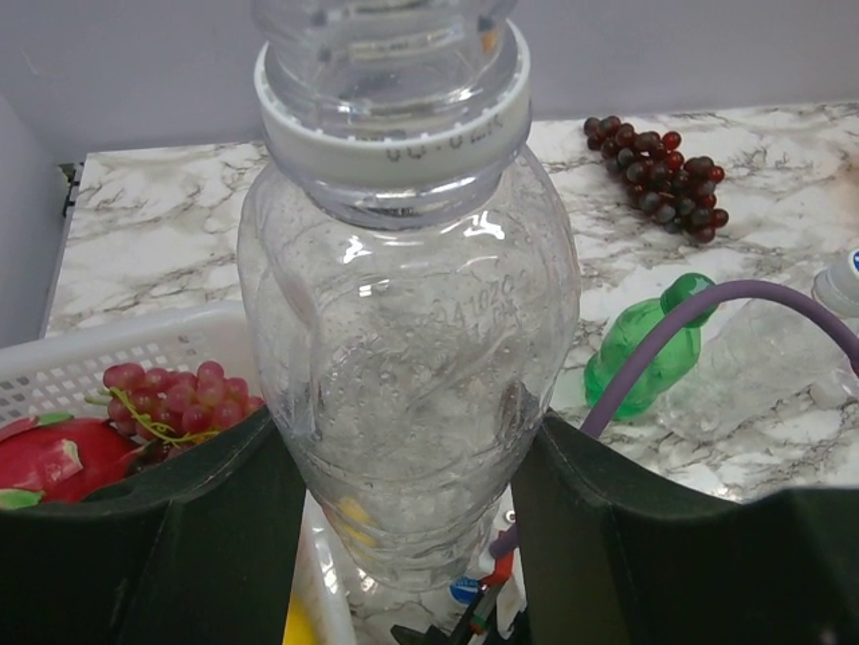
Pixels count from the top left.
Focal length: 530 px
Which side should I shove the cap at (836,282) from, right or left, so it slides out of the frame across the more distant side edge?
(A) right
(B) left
A
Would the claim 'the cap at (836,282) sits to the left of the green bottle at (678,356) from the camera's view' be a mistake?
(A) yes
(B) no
A
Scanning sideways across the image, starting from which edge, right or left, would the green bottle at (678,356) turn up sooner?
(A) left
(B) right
B
